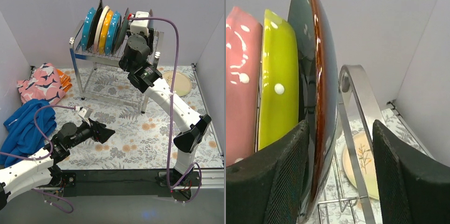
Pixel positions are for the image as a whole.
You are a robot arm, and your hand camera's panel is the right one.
(1) Does the TCP fall short of the lime green plate near (276, 79) after 2 in along its heading?
Solution: No.
(2) Is the lime green plate near (276, 79) to the gripper's left or to its right? Answer in a sentence.
Solution: That's left.
(3) How far away from the viewer does the pink plate near (236, 79) sit? Round it. Answer in a sentence.
Solution: The pink plate near (236, 79) sits about 6 in away.
(4) Where's the pink plate near (236, 79) relative to the claw, left or right? Tell me briefly.
Solution: Left.
